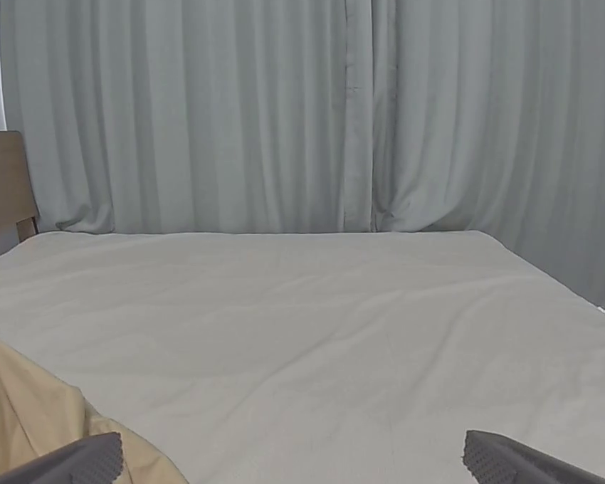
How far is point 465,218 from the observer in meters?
1.447

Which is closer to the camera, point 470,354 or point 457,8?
point 470,354

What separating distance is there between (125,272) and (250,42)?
94.3 centimetres

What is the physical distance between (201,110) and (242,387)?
114.9cm

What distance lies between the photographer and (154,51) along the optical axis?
1271 mm

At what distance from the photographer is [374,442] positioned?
433 mm

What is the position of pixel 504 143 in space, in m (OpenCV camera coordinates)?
(0.804, -0.393, 1.338)

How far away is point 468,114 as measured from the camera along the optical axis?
1.299 m

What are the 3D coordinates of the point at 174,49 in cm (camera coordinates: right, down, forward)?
(-49.1, -74.9, 129.1)

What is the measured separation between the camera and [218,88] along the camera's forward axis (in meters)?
1.331

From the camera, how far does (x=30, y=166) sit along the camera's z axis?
4.424 ft

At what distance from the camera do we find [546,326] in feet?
2.316

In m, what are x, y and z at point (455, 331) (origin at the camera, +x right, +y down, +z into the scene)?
(0.311, 0.180, 0.707)

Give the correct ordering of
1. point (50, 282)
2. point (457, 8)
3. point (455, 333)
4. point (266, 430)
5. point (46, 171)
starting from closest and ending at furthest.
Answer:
point (266, 430) < point (455, 333) < point (50, 282) < point (457, 8) < point (46, 171)

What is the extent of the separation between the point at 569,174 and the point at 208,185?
1509 millimetres

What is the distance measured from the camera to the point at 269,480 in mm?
381

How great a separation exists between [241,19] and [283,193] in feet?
2.298

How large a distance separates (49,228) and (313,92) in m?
1.266

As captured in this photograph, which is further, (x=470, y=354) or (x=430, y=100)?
(x=430, y=100)

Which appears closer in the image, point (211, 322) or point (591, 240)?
point (211, 322)

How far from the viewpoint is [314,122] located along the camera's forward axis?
1.387 metres

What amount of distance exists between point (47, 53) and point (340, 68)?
1.208 m

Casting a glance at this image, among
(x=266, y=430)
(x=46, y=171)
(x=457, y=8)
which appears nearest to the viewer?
(x=266, y=430)
